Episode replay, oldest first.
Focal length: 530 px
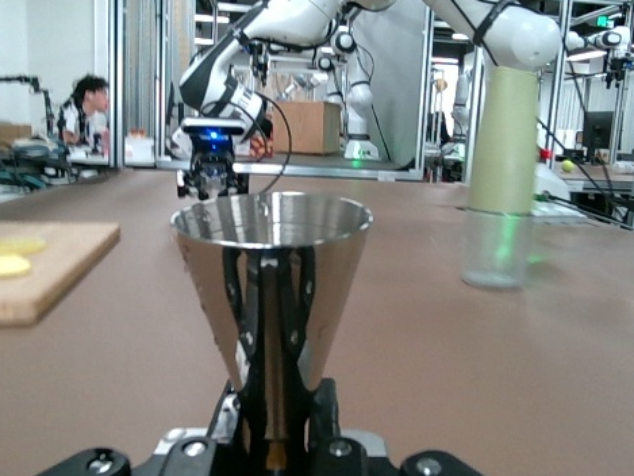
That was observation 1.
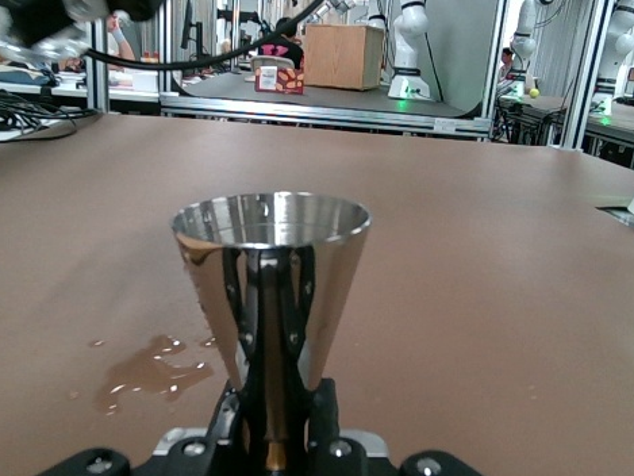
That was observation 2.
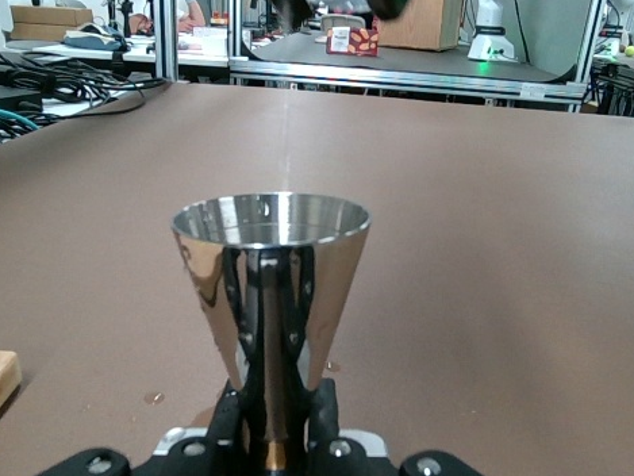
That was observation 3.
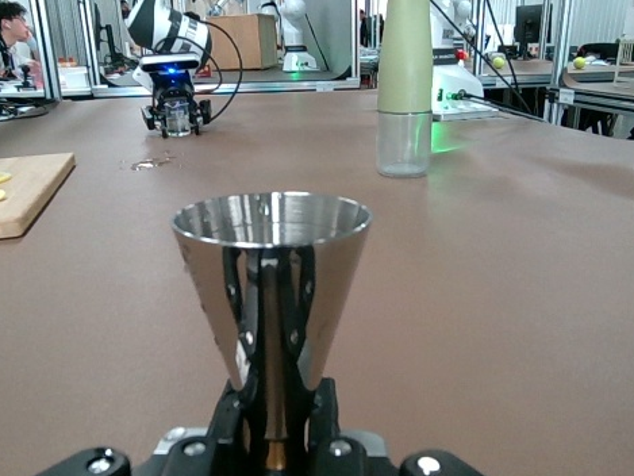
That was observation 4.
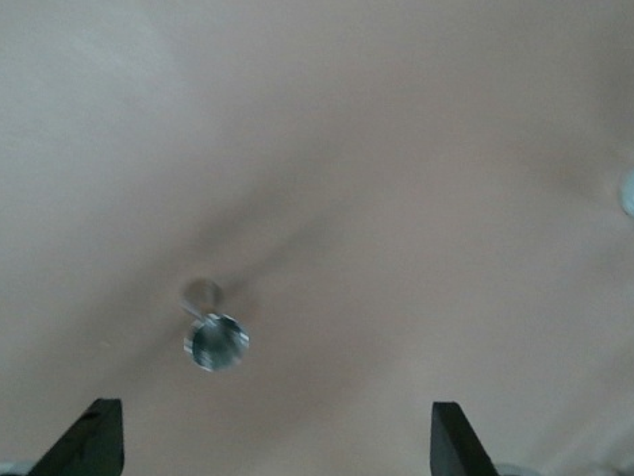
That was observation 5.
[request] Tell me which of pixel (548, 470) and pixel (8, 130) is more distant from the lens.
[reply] Pixel (548, 470).
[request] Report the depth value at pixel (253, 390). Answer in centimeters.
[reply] 58.0 cm.
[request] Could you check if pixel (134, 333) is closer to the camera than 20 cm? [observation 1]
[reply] Nope.
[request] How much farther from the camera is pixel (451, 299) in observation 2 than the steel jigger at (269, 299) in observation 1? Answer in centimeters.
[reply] 31.8 cm.
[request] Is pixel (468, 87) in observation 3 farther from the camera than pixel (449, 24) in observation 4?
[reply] Yep.
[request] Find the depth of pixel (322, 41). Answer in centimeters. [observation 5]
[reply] 52.0 cm.
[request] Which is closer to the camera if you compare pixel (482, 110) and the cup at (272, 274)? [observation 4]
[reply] The cup at (272, 274).
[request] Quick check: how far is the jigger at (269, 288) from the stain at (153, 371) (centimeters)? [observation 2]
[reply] 22.2 cm.
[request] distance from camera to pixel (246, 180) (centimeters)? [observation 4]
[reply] 67.9 cm.
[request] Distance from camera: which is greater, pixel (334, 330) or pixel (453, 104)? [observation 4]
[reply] Pixel (453, 104).
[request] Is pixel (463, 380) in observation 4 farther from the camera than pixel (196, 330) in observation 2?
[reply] Nope.
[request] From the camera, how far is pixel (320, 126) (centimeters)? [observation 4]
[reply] 110.4 cm.
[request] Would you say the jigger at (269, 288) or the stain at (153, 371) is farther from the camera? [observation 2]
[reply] The stain.
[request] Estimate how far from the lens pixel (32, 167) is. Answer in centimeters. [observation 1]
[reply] 136.7 cm.
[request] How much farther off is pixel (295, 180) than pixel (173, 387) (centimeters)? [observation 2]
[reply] 48.3 cm.
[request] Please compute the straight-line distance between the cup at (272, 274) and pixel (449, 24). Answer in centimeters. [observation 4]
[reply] 113.2 cm.
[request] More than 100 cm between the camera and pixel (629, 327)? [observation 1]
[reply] Nope.
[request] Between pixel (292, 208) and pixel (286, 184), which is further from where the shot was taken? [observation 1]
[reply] Pixel (286, 184).
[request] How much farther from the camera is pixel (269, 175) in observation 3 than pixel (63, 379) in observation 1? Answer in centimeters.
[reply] 29.9 cm.
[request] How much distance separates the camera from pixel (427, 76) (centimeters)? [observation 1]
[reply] 234.2 cm.
